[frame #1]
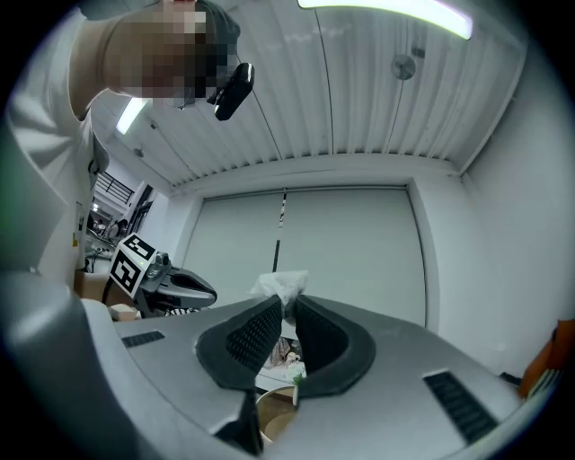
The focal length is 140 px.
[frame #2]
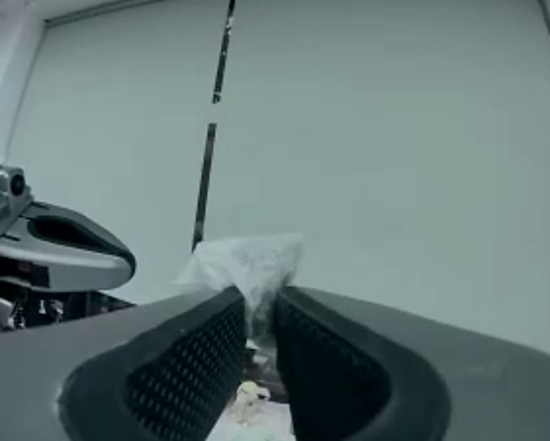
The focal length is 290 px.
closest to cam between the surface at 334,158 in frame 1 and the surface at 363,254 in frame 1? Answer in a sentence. The surface at 363,254 in frame 1 is closer.
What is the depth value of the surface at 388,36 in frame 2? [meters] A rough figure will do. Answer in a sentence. That's 1.2 m.
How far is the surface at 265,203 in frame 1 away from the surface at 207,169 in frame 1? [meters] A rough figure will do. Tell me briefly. Roughly 1.3 m in a straight line.
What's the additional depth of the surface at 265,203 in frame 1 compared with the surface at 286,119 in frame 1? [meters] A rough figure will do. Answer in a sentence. It's 0.7 m farther away.
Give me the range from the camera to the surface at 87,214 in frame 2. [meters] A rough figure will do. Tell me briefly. Approximately 1.5 m.
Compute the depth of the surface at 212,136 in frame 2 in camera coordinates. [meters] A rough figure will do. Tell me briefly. 1.4 m from the camera.
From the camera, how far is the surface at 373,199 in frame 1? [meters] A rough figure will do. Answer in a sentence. It's about 1.6 m away.
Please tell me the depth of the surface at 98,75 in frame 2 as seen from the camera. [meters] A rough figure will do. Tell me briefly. Close to 1.5 m.
